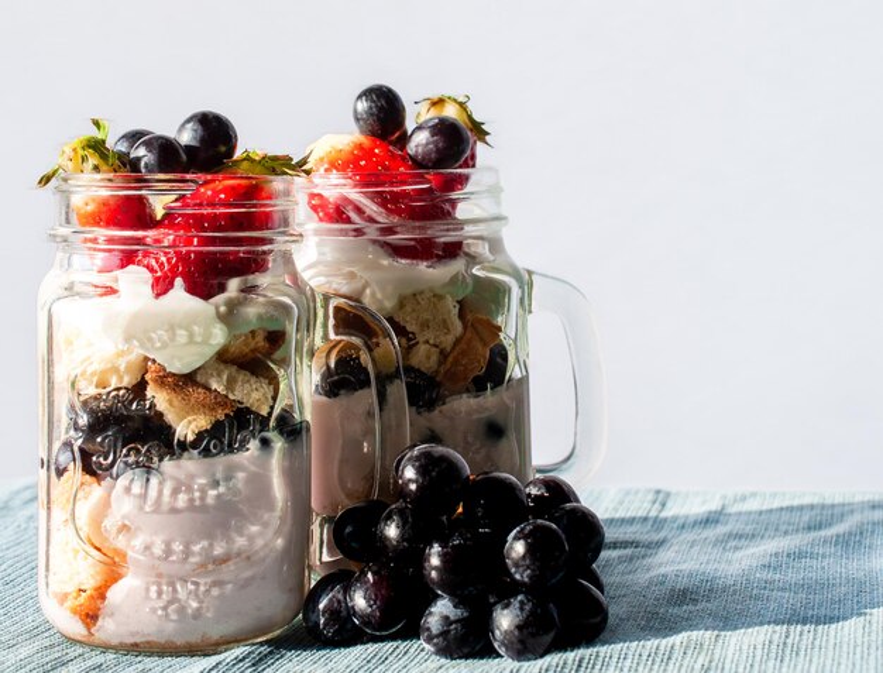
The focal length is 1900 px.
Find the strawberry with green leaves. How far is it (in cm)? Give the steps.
Location: (212, 217)
Opposite edges: (154, 291), (289, 157)
Apparent size = √((289 − 154)² + (291 − 157)²) = 190 px
Physical size ≈ 5.2 cm
Depth = focal length × physical size ÷ apparent size = 1900 × 5.2 ÷ 190 = 52.0 cm
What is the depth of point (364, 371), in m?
0.564
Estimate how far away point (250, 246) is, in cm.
52.9
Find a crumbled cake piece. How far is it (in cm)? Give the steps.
Location: (69, 550)
Opposite edges: (72, 470), (89, 629)
Apparent size = √((89 − 72)² + (629 − 470)²) = 160 px
Physical size ≈ 4.4 cm
Depth = focal length × physical size ÷ apparent size = 1900 × 4.4 ÷ 160 = 52.2 cm
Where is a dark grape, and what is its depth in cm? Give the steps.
Location: (461, 563)
Opposite edges: (423, 576), (498, 552)
Apparent size = √((498 − 423)² + (576 − 552)²) = 79 px
Physical size ≈ 2.1 cm
Depth = focal length × physical size ÷ apparent size = 1900 × 2.1 ÷ 79 = 50.5 cm
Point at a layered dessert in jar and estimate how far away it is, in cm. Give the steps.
Location: (171, 395)
Opposite edges: (171, 649), (192, 116)
Apparent size = √((192 − 171)² + (649 − 116)²) = 533 px
Physical size ≈ 14.6 cm
Depth = focal length × physical size ÷ apparent size = 1900 × 14.6 ÷ 533 = 52.0 cm
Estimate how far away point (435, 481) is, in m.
0.520
